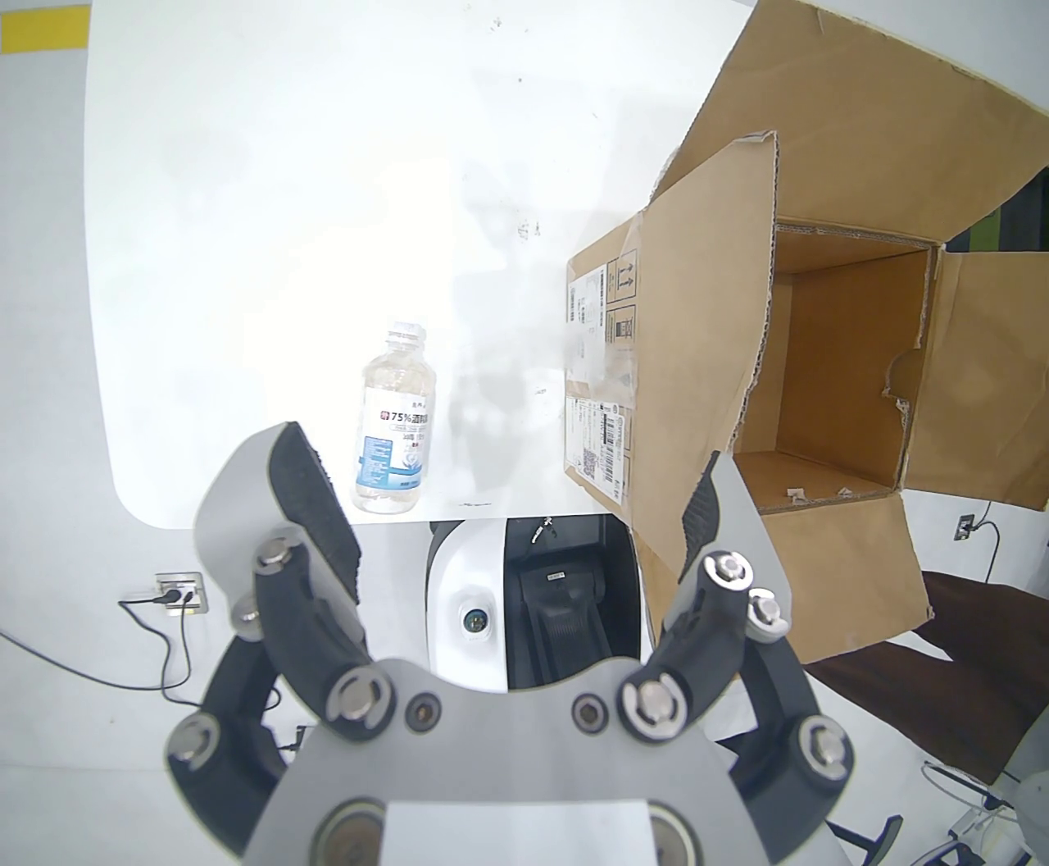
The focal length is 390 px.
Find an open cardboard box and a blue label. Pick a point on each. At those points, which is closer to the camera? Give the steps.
Open cardboard box: pixel (829, 368), depth ≈ 43.1 cm
Blue label: pixel (393, 418), depth ≈ 35.2 cm
Comparison: 35.2 < 43.1
Closer: blue label
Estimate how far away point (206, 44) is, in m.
0.306
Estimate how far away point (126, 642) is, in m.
0.947
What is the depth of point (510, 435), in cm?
44.2
